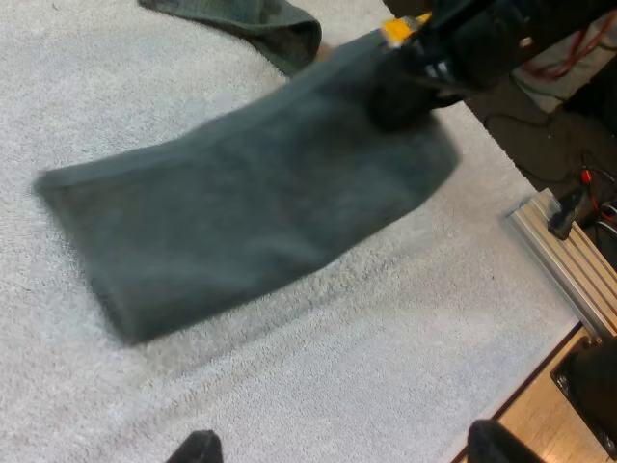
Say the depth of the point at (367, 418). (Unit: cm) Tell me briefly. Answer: The range from the camera to the point at (367, 418) is 42.6 centimeters.
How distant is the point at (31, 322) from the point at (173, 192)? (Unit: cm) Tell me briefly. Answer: The point at (31, 322) lies at a distance from the point at (173, 192) of about 14.1 centimeters.
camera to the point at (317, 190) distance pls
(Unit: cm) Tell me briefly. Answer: Measured from the camera, the point at (317, 190) is 50.1 centimeters away.
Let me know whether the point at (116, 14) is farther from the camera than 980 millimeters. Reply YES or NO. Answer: NO
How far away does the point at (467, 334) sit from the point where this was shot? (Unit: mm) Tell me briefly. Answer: In this image, the depth of the point at (467, 334) is roughly 507 millimeters.
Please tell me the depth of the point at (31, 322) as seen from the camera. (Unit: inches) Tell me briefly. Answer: Seen from the camera, the point at (31, 322) lies at a depth of 13.8 inches.
